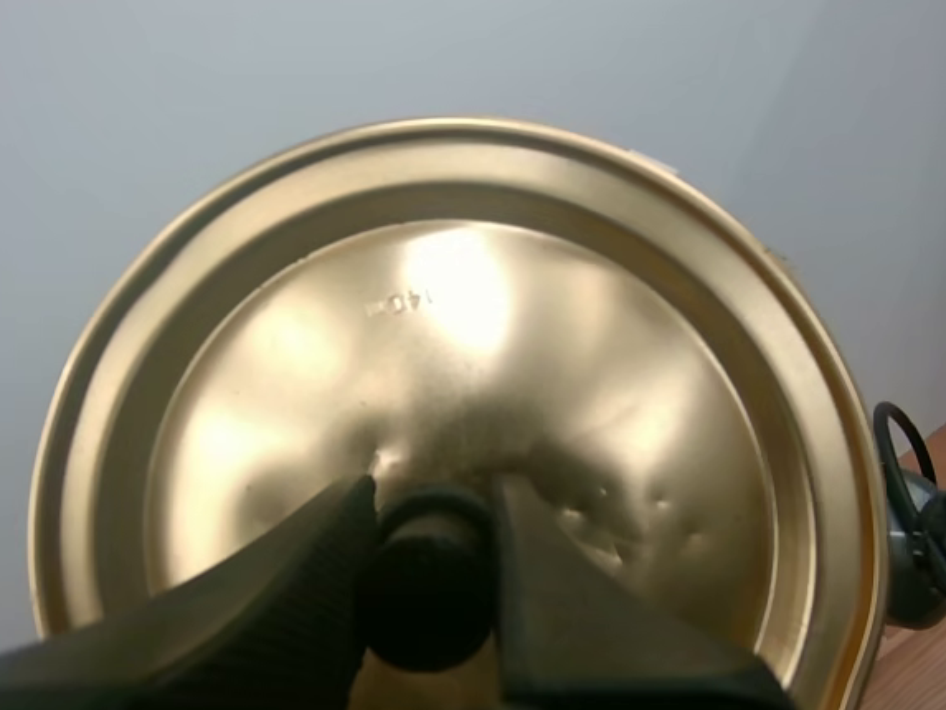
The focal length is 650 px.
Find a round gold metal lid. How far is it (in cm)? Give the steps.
Pixel: (411, 302)
Edges: (76, 349), (870, 456)
Size in pixels = sqrt((870 - 76)^2 + (456 - 349)^2) = 801 px
Physical size: about 15.8 cm
Depth = focal length * physical size / size in pixels = 650 * 15.8 / 801 = 12.8 cm
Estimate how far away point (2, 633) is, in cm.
42.0
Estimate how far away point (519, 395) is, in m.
0.135
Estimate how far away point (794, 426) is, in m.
0.127
